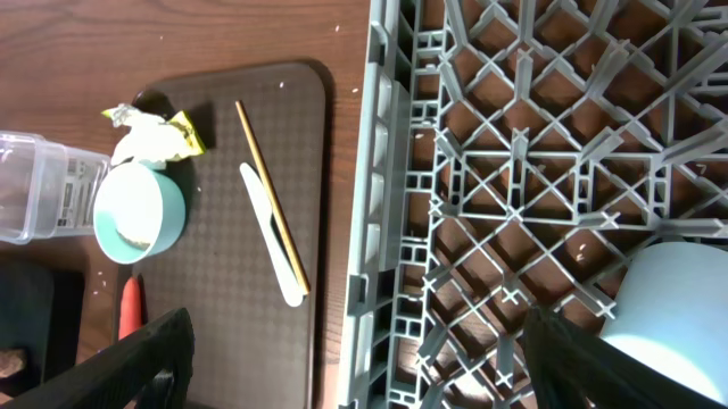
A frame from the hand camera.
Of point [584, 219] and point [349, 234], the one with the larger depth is point [349, 234].
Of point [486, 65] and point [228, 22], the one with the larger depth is point [228, 22].
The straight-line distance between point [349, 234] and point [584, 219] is 8 in.
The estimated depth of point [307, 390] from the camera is 15 in.
